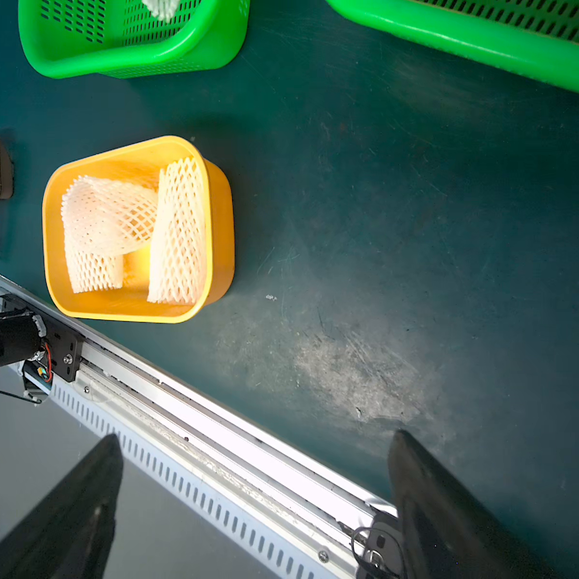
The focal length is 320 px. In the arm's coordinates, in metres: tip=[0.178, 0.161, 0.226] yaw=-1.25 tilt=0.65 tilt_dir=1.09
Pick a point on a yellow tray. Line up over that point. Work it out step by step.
Yellow tray: pixel (133, 163)
Where the gripper would land: (364, 330)
Gap right in the picture ≈ -0.232 m
Gap up in the picture ≈ 0.154 m
Picture right, in the arm's axes = (cos(yaw), sin(yaw)) = (cos(-1.25), sin(-1.25)) = (0.315, -0.949)
Picture up, in the arm's axes = (-sin(yaw), cos(yaw)) = (0.949, 0.315)
Move = gap right · picture right + gap up · picture up = -0.232 · (0.315, -0.949) + 0.154 · (0.949, 0.315) = (0.073, 0.269) m
New position = tip + move = (0.178, 0.161) + (0.073, 0.269) = (0.251, 0.430) m
Distance to move = √(0.073² + 0.269²) = 0.279 m
Lined up to begin with (within 0.02 m)? 0.279 ≥ 0.02, so no
